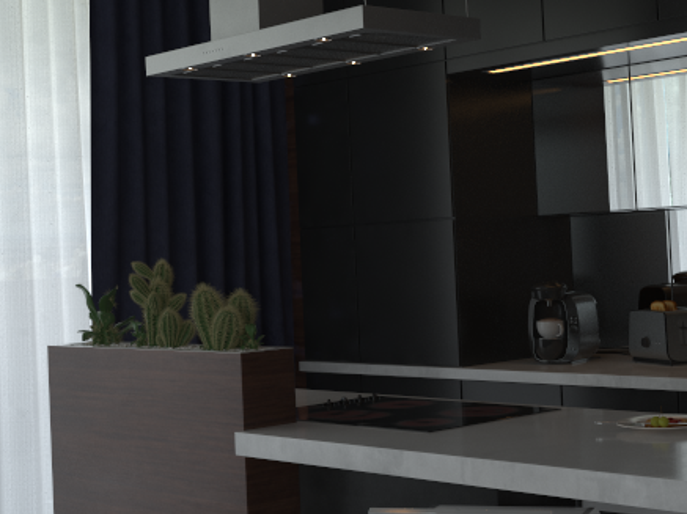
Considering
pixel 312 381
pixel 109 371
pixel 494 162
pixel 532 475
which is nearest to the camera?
pixel 532 475

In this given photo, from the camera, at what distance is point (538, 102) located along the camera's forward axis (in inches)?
216

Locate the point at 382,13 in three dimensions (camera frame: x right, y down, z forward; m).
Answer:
(0.10, -0.65, 3.66)

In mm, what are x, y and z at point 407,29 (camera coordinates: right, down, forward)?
(174, -615, 3717)

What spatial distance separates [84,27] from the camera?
5388mm

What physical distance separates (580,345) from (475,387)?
0.42 metres

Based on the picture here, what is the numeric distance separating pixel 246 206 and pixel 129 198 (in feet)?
1.84

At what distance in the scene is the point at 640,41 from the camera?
455 centimetres

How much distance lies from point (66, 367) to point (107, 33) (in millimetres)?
1567

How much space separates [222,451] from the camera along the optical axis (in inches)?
148

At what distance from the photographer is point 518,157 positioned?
5.46m

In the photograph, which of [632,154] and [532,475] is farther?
[632,154]

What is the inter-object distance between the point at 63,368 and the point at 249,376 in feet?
3.07

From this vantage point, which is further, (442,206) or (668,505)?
(442,206)

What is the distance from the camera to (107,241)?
5.39 m

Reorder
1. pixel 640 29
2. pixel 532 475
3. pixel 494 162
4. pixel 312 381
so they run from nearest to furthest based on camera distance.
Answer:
pixel 532 475, pixel 640 29, pixel 494 162, pixel 312 381

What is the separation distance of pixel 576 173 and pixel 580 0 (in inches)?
34.2

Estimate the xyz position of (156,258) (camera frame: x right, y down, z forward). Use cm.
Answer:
(-74, 0, 555)

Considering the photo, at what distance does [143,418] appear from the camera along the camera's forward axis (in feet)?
13.3

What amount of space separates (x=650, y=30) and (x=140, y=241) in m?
2.15

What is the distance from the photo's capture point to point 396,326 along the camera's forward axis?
18.0ft

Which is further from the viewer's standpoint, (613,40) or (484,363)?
(484,363)

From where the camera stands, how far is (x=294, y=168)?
5953 millimetres
